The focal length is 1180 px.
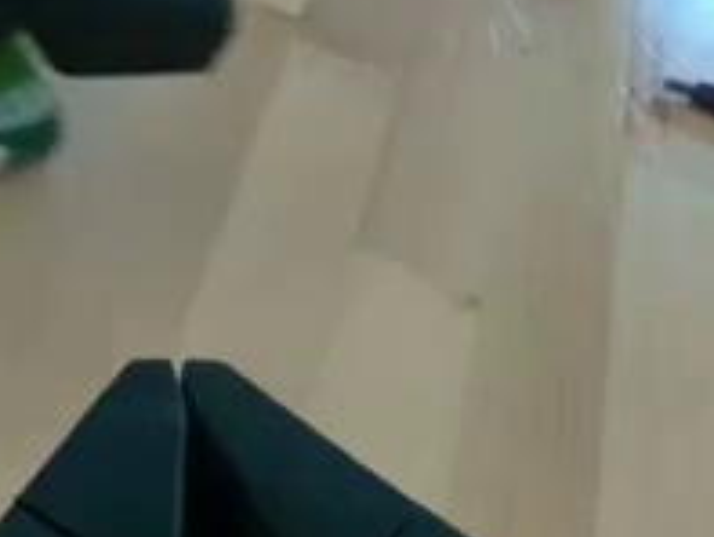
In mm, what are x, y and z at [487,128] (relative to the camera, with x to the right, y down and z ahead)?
(49, -57, 500)

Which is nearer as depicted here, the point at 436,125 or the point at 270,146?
the point at 270,146

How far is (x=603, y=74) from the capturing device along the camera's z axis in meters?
0.55

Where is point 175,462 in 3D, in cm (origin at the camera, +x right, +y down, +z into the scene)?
(-1.3, 1.4, 8.5)

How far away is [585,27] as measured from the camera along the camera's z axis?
1.858 ft

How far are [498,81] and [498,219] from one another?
0.264 ft

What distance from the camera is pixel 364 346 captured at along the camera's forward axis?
412mm

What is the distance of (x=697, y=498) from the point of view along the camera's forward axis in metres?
0.42

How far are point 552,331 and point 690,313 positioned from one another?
0.192 feet

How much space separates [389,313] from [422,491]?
68mm

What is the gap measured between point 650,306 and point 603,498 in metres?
0.09

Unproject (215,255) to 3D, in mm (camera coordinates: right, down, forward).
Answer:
(-50, -4, 414)

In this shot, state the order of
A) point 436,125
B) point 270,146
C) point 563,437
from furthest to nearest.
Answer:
1. point 436,125
2. point 270,146
3. point 563,437

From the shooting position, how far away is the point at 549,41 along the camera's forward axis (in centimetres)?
55.0

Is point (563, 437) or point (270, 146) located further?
point (270, 146)

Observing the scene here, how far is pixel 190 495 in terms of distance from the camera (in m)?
0.09

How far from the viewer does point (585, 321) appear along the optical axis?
452mm

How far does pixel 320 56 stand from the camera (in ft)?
1.64

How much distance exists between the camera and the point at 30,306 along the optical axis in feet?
1.23

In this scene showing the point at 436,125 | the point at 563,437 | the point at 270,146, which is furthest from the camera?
the point at 436,125

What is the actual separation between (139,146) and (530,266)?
151mm
